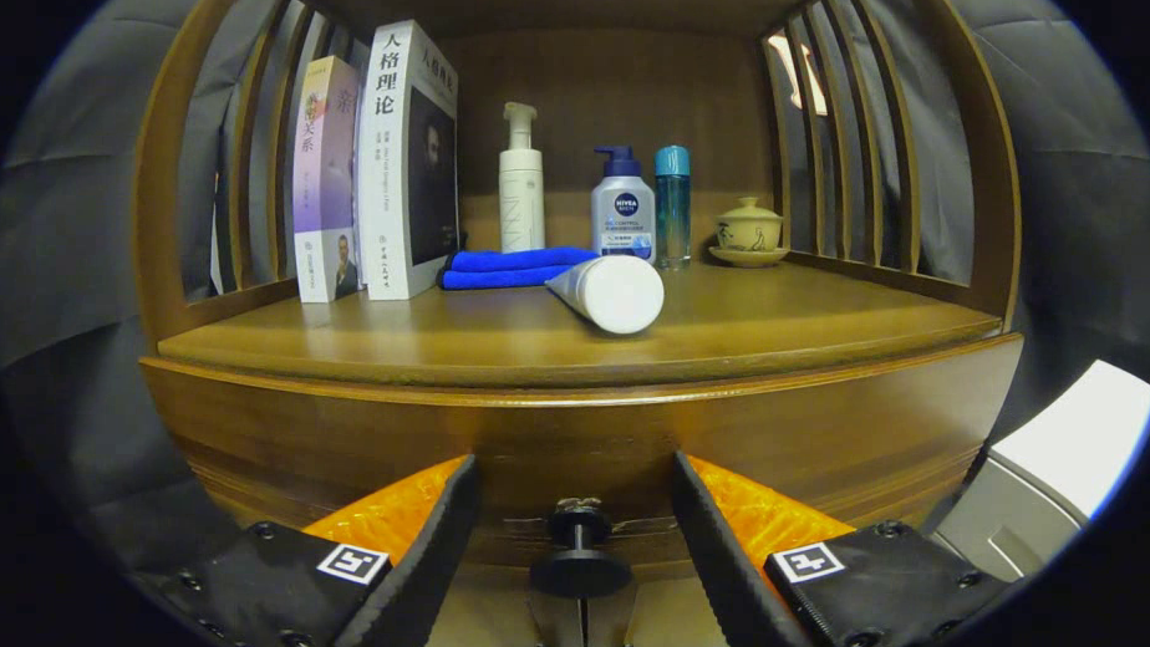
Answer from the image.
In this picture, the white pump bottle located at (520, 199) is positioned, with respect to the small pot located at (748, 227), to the left.
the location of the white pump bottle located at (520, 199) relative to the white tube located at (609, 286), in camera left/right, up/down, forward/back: 0.074 m to the left, 0.107 m up and 0.196 m forward
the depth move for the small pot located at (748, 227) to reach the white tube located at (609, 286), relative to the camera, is closer
